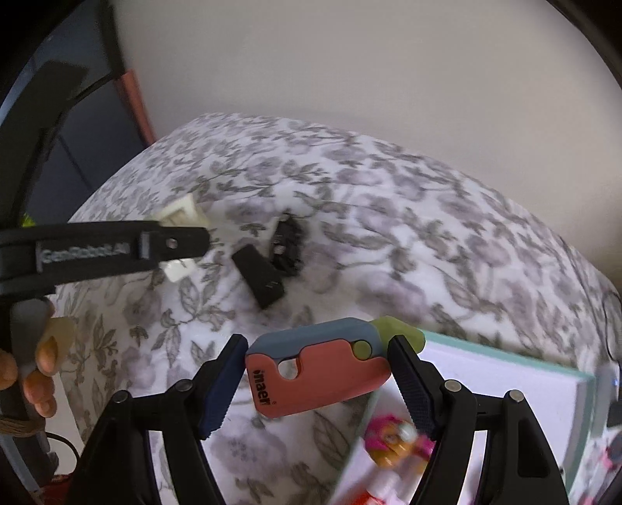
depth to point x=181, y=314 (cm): 22.9
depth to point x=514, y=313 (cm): 19.6
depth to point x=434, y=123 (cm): 31.6
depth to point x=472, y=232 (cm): 25.9
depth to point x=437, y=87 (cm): 26.6
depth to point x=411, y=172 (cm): 33.0
